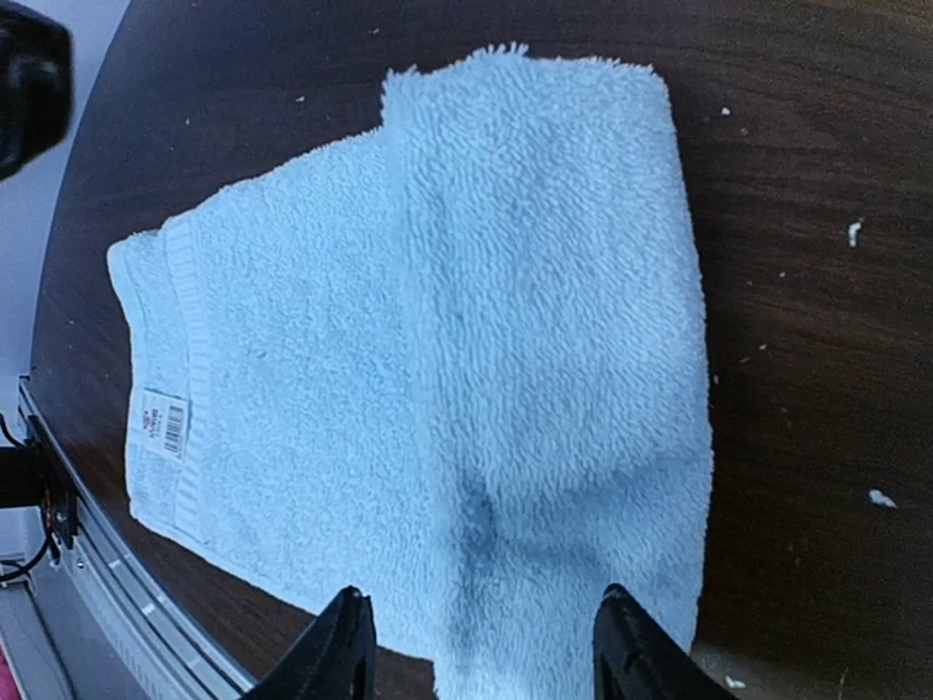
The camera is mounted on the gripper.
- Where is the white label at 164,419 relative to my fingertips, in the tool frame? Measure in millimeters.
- 158 millimeters to the left, then 32 millimeters down, then 118 millimeters forward
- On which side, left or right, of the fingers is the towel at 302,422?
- left
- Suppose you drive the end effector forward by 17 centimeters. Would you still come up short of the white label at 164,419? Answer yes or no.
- no
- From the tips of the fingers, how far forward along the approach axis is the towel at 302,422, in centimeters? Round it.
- around 8 centimeters
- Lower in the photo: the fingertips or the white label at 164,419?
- the fingertips
